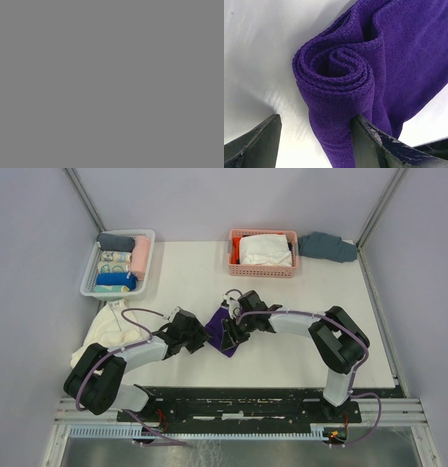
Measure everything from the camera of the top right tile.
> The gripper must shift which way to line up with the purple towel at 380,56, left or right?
right
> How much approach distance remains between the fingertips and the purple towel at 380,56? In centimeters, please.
3.5 cm
